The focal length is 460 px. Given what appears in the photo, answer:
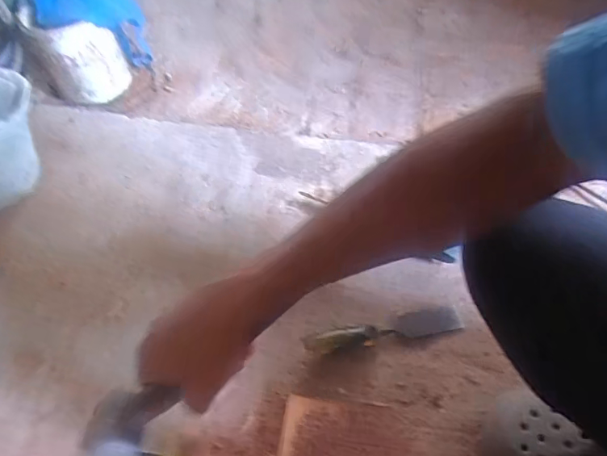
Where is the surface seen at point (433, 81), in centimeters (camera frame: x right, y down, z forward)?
(31.9, -36.0, 112.9)

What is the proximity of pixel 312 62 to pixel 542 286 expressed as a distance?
0.863 m

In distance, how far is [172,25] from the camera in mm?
1301

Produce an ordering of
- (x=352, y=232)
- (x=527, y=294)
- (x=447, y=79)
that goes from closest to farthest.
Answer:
(x=352, y=232) < (x=527, y=294) < (x=447, y=79)

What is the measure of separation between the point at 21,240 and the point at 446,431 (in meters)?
0.757

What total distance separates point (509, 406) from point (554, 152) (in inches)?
17.28

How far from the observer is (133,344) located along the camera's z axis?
0.711 metres

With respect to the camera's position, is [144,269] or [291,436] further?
[144,269]

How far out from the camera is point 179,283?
0.767 meters

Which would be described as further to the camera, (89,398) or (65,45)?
(65,45)

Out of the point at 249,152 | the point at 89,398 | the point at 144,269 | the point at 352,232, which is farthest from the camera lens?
the point at 249,152

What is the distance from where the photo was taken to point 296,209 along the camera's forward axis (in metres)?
0.849

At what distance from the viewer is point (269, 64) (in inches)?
46.34

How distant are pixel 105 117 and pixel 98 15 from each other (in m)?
0.225

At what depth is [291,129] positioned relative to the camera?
100.9 centimetres

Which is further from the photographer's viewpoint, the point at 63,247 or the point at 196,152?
the point at 196,152

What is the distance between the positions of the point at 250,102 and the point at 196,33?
351mm

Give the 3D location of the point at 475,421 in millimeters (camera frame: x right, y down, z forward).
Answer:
(230, 259, 623)

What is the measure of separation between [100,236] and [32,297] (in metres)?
0.142

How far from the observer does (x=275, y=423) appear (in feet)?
2.080

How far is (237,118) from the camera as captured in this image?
1.040 metres

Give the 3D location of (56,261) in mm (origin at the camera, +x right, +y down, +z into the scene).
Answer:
(-420, 56, 794)

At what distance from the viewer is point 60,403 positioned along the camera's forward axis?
66.8 centimetres
